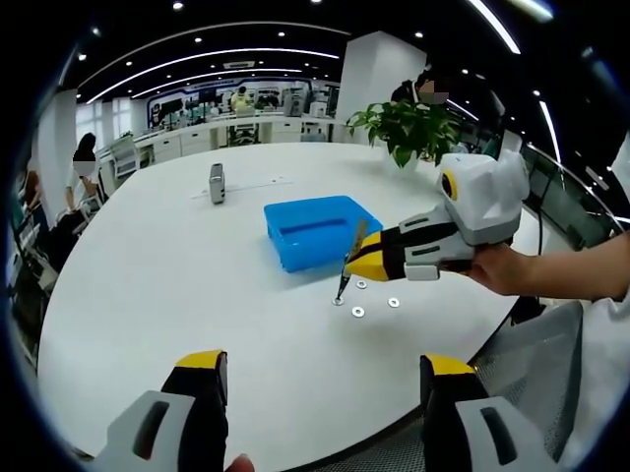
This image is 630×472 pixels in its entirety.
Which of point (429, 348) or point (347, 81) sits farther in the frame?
point (347, 81)

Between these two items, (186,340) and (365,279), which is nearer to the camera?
(186,340)

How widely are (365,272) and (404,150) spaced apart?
56.3 centimetres

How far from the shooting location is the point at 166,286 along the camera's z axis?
0.791 feet

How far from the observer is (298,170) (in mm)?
635

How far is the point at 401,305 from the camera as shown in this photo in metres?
0.276

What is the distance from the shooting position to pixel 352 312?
26.0cm

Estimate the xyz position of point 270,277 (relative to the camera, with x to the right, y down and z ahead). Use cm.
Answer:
(-8.2, 3.3, 28.7)

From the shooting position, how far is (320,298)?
0.272 m

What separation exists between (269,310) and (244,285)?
0.055 m

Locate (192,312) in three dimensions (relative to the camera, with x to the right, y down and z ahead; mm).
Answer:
(-177, 75, 222)

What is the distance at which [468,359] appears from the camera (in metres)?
0.210

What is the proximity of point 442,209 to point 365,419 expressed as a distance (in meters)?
0.235

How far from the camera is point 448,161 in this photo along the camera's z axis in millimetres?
141

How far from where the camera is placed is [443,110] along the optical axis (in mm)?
502

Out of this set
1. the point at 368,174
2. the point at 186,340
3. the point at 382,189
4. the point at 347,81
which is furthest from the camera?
the point at 347,81

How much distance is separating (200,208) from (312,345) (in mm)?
395

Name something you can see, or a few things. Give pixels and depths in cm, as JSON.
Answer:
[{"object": "tweezers", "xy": [343, 283], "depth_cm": 24.7}]
